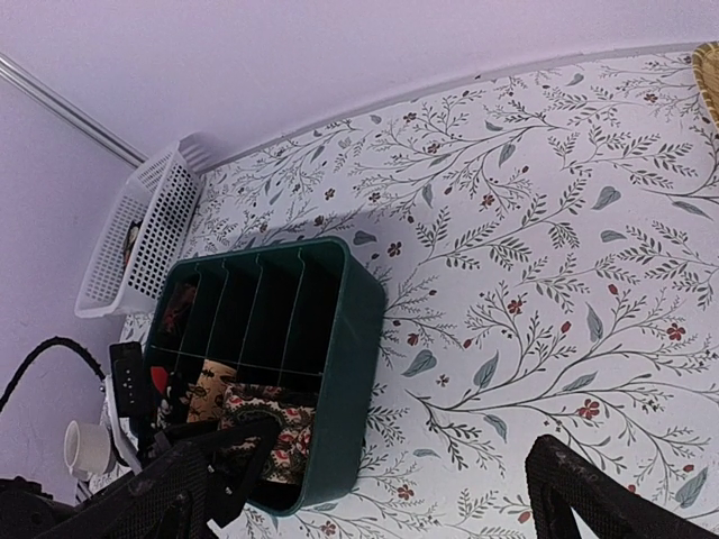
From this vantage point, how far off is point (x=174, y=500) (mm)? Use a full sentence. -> Point (x=174, y=500) has a depth from the camera of 75 mm.
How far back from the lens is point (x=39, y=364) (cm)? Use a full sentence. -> Seen from the camera, point (x=39, y=364) lies at a depth of 56.8 cm.
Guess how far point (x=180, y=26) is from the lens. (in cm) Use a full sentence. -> From where the picture was taken, point (x=180, y=26) is about 44.0 cm away.
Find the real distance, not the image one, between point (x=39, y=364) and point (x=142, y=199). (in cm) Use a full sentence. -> The distance separating point (x=39, y=364) and point (x=142, y=199) is roughly 43.6 cm.
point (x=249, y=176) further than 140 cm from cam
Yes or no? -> no
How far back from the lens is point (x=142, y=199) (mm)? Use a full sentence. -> The estimated depth of point (x=142, y=199) from the camera is 780 mm.
